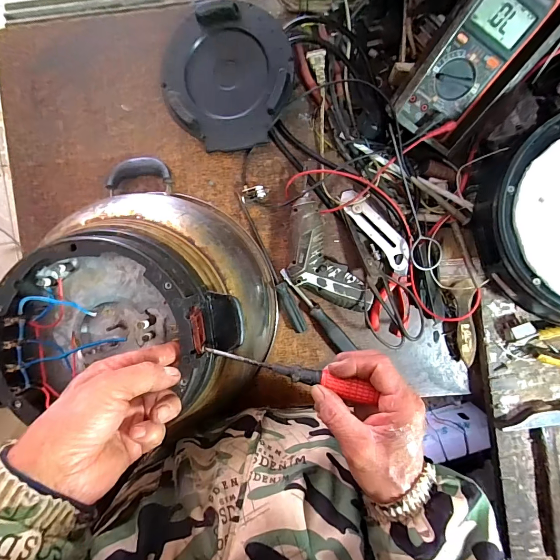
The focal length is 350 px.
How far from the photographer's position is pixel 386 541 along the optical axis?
0.898 feet

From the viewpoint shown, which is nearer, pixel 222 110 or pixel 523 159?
pixel 523 159

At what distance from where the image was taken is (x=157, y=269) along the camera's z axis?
315mm

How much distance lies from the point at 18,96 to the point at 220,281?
0.44m

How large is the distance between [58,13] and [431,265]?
0.67 metres

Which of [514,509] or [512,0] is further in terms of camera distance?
[514,509]

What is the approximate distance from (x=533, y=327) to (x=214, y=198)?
1.553ft

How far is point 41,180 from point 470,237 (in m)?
0.62

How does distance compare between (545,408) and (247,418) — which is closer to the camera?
(247,418)

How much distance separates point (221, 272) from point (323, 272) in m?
0.15

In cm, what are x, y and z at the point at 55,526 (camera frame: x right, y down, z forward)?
(-14.0, 15.4, 21.7)

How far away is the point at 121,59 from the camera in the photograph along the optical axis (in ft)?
1.63

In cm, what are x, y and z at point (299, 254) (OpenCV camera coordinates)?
(2.7, -3.5, 47.4)

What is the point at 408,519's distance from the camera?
271 mm

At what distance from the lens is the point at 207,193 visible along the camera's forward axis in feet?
1.69

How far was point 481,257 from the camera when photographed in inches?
17.72

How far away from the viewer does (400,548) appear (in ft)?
0.87

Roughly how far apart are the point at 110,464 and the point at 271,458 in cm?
15.5

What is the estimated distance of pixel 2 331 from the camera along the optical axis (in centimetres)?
32.8

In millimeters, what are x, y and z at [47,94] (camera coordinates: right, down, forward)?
(-347, -276, 516)

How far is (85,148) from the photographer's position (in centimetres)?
51.6
